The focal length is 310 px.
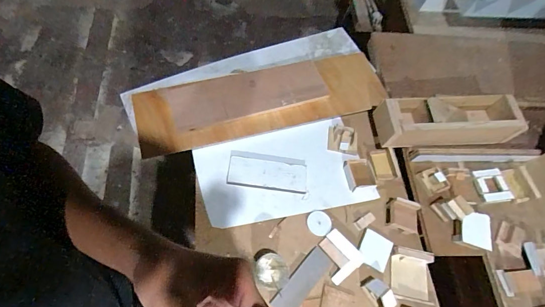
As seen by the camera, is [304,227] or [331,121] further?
[331,121]

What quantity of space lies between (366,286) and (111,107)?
1.437 meters

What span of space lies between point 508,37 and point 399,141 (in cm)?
55.3

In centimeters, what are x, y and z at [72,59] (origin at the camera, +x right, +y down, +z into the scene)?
(-109.9, -51.6, 160.5)

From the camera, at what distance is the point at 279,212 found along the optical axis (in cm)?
72.3

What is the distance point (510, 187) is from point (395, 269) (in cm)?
36.7

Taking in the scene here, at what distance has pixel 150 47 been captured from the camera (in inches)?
67.21

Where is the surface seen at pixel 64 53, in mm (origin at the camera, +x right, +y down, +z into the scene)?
(-1154, -553, 1620)

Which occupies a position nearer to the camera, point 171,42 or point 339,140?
point 339,140

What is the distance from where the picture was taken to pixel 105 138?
4.845 ft

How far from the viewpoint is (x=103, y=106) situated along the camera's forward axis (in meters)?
1.540

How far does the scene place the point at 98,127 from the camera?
1.491 meters

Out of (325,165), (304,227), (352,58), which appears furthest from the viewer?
(352,58)

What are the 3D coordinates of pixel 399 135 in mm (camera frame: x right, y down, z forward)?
(296, -42, 771)

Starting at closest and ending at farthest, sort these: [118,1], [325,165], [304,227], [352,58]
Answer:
1. [304,227]
2. [325,165]
3. [352,58]
4. [118,1]

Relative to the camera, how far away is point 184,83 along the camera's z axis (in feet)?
2.616

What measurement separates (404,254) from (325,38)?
2.023 feet

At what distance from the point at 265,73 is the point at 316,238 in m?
0.435

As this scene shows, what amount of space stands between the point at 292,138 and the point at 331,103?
0.145 m

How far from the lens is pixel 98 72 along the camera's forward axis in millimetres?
1589

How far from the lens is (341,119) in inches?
33.96

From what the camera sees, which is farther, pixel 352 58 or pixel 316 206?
pixel 352 58

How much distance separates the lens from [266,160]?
2.519 feet
